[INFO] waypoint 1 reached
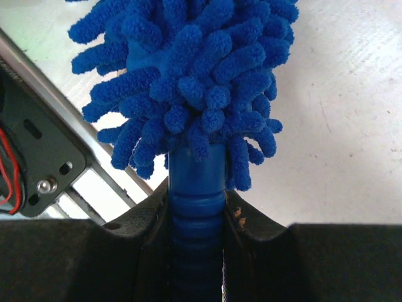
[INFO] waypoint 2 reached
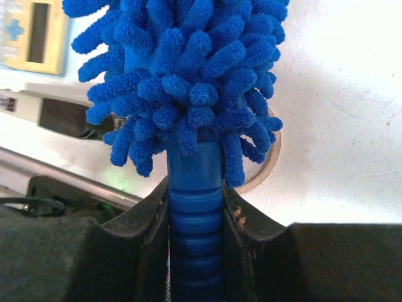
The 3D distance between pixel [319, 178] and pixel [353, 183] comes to 1.0 inches.
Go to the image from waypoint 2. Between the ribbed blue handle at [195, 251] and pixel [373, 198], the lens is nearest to the ribbed blue handle at [195, 251].
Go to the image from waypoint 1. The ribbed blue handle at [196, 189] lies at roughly 3.9 inches from the camera.
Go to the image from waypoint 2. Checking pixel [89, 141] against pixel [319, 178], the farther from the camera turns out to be pixel [89, 141].
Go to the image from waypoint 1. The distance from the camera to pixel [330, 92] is 6.6 inches.
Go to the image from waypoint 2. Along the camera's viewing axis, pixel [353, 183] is 7.9 inches out.
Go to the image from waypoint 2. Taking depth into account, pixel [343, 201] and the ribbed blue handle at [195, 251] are 6.3 inches apart.
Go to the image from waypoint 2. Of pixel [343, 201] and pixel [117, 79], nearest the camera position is pixel [117, 79].
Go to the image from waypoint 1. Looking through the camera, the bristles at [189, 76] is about 3.3 inches away.
